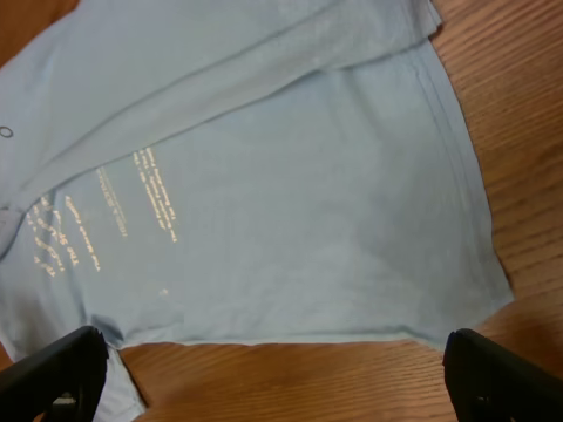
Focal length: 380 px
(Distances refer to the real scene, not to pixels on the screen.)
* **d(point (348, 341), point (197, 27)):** 272 mm.
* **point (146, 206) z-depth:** 357 mm.
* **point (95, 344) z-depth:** 90 mm.
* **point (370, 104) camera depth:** 251 mm.
